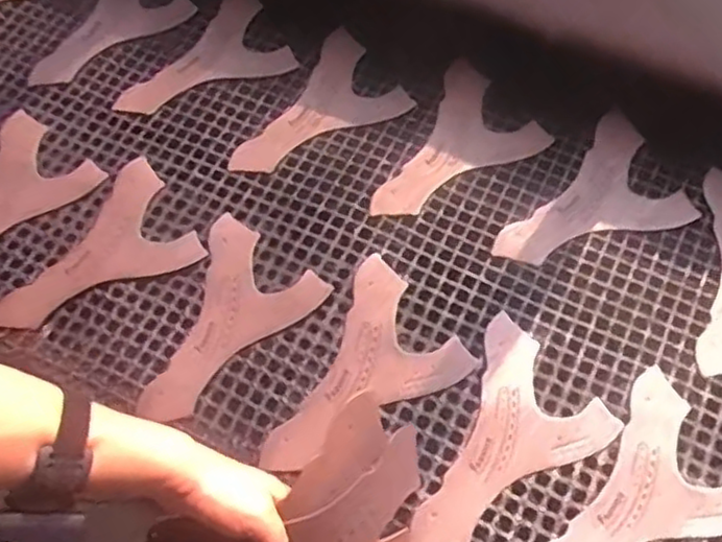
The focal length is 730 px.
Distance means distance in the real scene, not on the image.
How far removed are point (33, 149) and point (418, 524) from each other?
0.60 meters

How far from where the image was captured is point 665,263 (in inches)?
29.98

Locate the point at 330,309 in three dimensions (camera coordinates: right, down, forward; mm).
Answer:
(-31, 39, 738)

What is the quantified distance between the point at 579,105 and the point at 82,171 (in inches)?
22.65

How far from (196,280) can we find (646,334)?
0.46m

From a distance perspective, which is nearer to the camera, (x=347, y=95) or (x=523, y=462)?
(x=523, y=462)

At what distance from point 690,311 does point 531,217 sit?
18.6cm

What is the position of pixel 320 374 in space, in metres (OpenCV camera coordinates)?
(-0.039, 0.101, 0.712)

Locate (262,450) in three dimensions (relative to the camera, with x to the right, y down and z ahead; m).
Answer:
(-0.091, 0.166, 0.674)

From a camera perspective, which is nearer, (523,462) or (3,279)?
(523,462)

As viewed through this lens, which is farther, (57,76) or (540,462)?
(57,76)

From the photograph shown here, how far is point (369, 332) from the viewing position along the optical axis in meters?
0.72

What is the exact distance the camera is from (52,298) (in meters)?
0.77

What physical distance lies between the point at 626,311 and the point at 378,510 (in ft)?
1.11

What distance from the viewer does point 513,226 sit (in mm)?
780

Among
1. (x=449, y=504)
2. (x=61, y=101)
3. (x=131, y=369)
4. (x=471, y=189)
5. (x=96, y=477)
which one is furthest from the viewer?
(x=61, y=101)

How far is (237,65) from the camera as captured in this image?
90.5 centimetres

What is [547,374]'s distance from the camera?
2.323ft

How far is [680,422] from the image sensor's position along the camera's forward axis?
0.69 metres

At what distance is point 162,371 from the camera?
28.53 inches

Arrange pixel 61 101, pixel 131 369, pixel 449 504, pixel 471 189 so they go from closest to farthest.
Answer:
1. pixel 449 504
2. pixel 131 369
3. pixel 471 189
4. pixel 61 101

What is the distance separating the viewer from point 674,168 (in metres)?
0.81

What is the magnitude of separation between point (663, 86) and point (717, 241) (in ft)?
0.64
